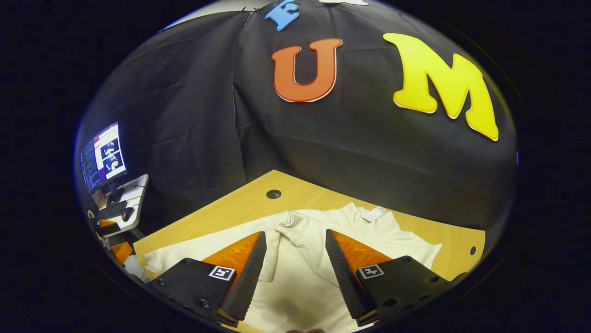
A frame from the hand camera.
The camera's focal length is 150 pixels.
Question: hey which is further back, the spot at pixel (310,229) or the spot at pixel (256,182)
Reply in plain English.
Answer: It would be the spot at pixel (256,182).

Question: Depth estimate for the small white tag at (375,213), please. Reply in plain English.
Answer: 0.392 meters, roughly.

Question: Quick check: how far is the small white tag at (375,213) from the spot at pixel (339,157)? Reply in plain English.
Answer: About 0.235 meters, straight-line.

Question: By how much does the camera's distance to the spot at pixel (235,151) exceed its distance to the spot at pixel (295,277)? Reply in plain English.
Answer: Roughly 0.489 meters.

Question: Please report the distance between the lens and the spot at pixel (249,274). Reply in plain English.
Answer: The depth is 0.076 meters.

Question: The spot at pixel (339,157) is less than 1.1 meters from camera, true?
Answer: Yes.

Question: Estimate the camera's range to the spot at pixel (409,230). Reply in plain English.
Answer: It's 0.311 meters away.

